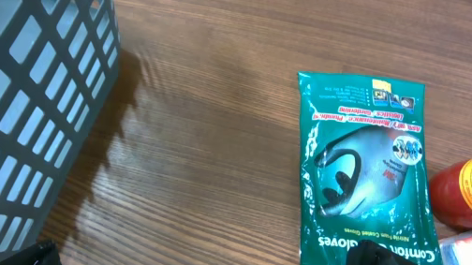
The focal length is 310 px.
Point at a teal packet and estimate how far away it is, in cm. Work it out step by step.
Position in the image: (362, 169)
Edge pixels: (303, 194), (427, 193)
Apparent span = √((427 - 303)² + (194 - 193)²) = 124 px
Real span ≈ 12.3 cm
Distance = focal length × real span / apparent span = 310 × 12.3 / 124 = 30.8 cm
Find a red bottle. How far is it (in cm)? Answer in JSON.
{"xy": [468, 186], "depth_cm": 26.2}
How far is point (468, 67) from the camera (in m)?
0.364
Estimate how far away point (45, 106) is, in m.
0.209
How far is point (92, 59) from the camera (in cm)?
25.6
